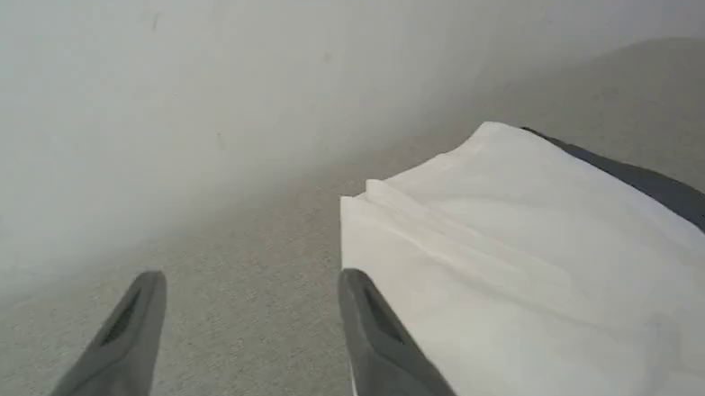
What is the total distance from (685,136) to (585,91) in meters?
0.101

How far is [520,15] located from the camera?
545mm

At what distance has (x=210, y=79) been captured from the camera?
39.4 centimetres

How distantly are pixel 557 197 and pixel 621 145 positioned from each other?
0.322 ft

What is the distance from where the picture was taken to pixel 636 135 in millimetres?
415

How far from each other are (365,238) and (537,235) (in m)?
0.113

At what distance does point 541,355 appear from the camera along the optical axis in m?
0.249

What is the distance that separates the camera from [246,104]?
1.411 feet

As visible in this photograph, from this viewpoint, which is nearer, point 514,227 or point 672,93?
point 514,227

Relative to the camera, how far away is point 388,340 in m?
0.081

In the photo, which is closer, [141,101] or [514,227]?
[514,227]

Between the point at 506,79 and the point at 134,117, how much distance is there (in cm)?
45.6

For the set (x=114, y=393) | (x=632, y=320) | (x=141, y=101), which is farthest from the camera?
(x=141, y=101)

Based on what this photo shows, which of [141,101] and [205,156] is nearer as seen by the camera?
[141,101]

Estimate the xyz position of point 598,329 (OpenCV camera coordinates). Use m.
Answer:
(0.133, 0.073, 0.262)

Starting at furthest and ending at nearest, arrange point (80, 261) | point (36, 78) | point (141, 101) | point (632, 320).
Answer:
point (80, 261) > point (141, 101) > point (36, 78) > point (632, 320)

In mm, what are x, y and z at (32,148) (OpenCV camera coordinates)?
(-277, -44, 343)

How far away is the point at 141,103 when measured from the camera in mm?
372

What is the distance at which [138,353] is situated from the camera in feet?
0.245

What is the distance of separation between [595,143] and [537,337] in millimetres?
217

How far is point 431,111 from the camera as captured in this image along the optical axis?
1.878ft

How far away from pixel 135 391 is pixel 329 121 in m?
0.442

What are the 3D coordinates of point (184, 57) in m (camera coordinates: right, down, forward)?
(-0.145, -0.122, 0.369)
